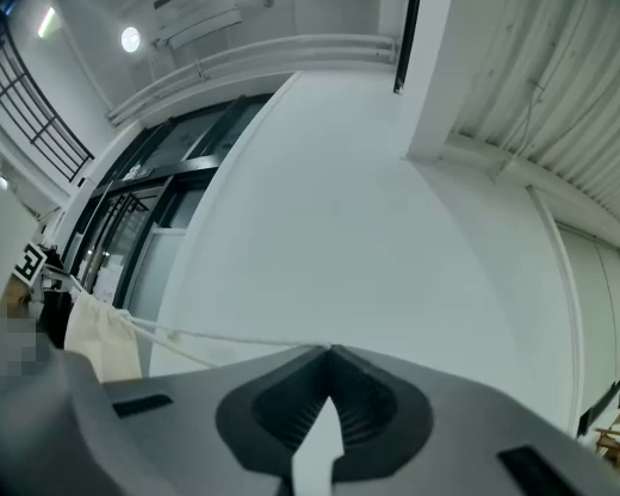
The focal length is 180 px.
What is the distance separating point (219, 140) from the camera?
89.55 inches

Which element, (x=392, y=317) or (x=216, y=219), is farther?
(x=216, y=219)

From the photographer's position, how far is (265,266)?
2.444 feet

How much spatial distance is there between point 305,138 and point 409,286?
1.12 metres

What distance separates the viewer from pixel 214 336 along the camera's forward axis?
25.27 inches

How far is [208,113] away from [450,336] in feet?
14.95

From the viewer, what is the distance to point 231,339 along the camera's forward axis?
63.0cm

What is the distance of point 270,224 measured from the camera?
2.745 feet

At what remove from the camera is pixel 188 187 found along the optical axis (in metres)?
1.75

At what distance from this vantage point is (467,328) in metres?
0.51

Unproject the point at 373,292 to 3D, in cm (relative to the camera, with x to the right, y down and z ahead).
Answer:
(24.0, 17.0, 63.9)

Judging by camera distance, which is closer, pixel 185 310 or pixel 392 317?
pixel 392 317

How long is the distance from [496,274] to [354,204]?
0.79 metres

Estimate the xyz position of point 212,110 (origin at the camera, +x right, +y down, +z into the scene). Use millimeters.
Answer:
(-1925, -2623, 2823)

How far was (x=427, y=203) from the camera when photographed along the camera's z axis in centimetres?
79.2

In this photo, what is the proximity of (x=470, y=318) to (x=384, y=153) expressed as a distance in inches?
40.29

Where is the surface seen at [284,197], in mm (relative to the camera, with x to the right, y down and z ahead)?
(-133, -258, 904)

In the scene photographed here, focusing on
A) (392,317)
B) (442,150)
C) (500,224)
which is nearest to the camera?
(392,317)

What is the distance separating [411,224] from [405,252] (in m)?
0.15

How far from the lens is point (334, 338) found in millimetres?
587

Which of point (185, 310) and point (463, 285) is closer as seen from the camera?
point (463, 285)

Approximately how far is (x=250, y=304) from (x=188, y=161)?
1.89 m

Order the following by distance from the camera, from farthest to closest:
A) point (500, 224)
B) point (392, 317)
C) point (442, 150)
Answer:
point (442, 150), point (500, 224), point (392, 317)
